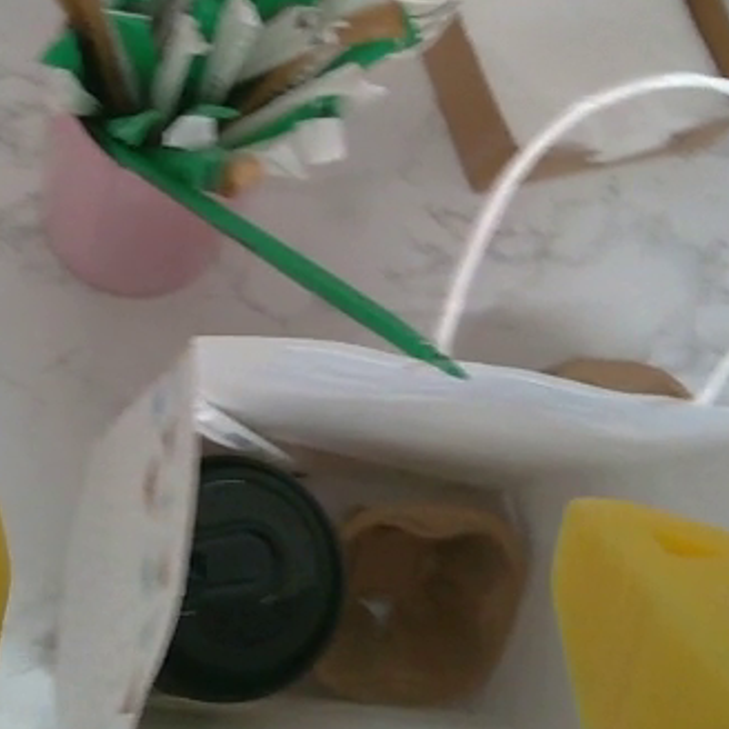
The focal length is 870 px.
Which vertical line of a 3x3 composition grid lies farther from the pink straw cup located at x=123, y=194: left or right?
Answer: Right.
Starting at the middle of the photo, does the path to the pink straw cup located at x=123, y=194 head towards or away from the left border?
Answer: Towards.
